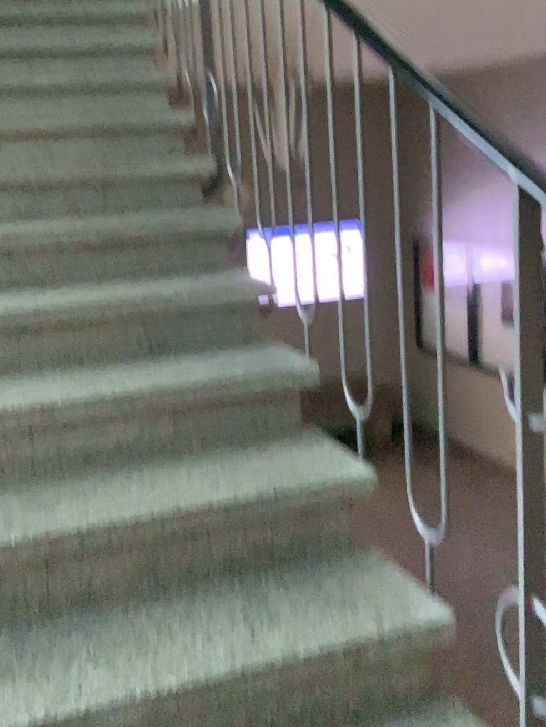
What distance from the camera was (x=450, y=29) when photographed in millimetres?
4229

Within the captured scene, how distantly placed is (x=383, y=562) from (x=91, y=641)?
2.05ft

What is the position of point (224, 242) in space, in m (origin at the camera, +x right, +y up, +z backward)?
(-0.15, 0.37, -2.68)

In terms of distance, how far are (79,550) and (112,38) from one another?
262cm

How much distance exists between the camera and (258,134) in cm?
242

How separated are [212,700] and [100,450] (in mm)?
646

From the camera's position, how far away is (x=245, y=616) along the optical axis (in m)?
1.66

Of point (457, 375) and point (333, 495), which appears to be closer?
point (457, 375)

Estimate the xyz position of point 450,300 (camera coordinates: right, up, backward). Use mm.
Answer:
(303, 108, -1528)

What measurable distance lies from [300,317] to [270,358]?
0.48 feet

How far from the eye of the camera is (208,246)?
2.67m

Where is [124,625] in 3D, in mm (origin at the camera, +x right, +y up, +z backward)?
(-268, -471, -1643)

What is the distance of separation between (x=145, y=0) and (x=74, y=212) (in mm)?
1760

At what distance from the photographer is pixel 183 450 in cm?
199

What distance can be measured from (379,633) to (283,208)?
1165 millimetres

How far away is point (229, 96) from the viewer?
259cm

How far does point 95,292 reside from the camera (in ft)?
7.88

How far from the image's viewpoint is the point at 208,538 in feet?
5.68

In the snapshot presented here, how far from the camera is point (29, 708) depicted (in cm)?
140
